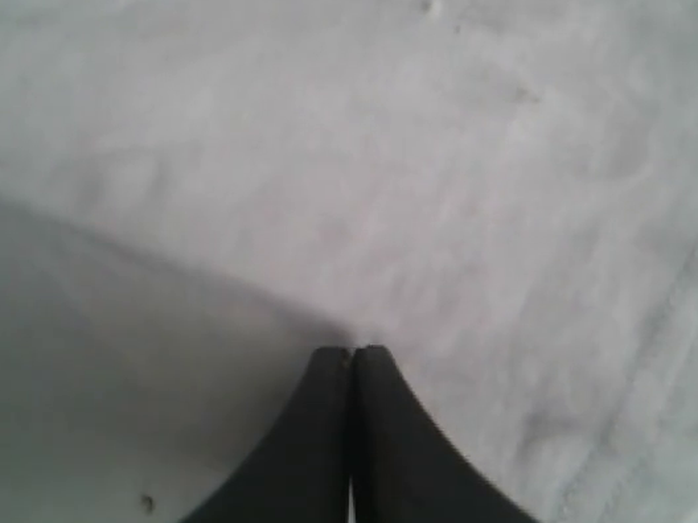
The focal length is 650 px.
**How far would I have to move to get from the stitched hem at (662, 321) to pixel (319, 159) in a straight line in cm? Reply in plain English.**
Around 7 cm, point to point.

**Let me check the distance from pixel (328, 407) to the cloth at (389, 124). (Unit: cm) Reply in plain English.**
I get 6 cm.

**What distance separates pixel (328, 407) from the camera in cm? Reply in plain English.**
10 cm.

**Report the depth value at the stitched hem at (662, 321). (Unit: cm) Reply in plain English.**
About 13 cm.

